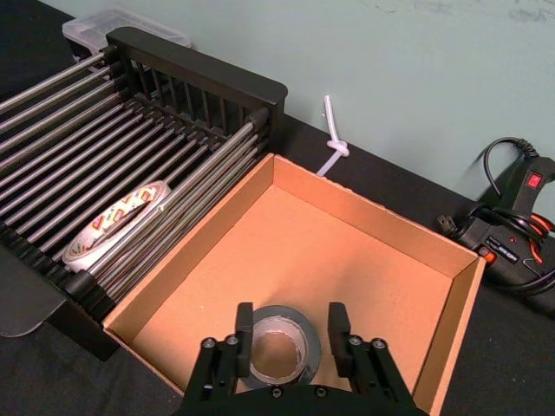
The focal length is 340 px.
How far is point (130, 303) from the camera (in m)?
0.228
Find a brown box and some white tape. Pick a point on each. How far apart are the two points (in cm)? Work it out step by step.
Brown box: at (293, 240), depth ≈ 30.8 cm
White tape: at (118, 218), depth ≈ 29.5 cm
Difference across the image ≈ 15.3 cm
Depth difference = 30.8 - 29.5 = 1.3 cm
Total distance = √(difference across the image² + depth difference²) = √(15.3² + 1.3²) = 15.4 cm
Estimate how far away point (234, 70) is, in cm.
31.7
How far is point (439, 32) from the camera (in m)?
0.275
